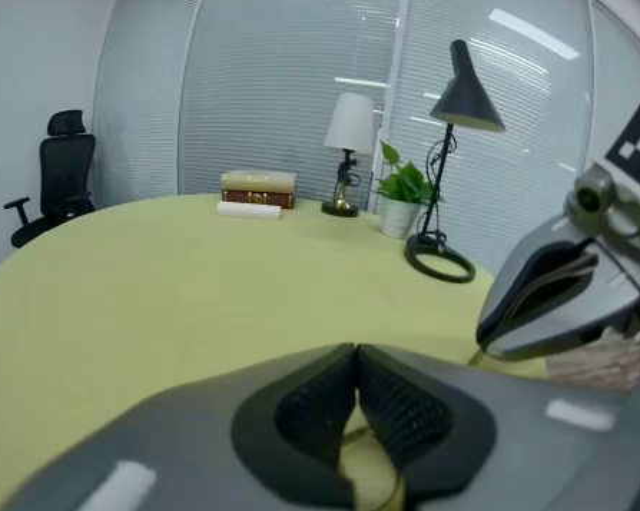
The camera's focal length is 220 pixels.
Q: Depth of pixel (245, 57) from the viewer? (Unit: centimetres) Roughly is fine.
A: Close to 78 cm.
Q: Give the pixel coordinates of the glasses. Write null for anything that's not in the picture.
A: null
Q: what depth is pixel (330, 219) at
(Unit: centimetres) Roughly is fine.
A: About 62 cm.
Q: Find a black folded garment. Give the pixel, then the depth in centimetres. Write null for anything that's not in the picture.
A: null
Q: Report the depth value at the small white-shaded lamp. (Unit: centimetres) Roughly is fine. Write null for anything that's not in the picture.
A: 58 cm, roughly.
Q: Find the potted plant and give the pixel. Write null for anything that's not in the picture.
A: (401, 189)
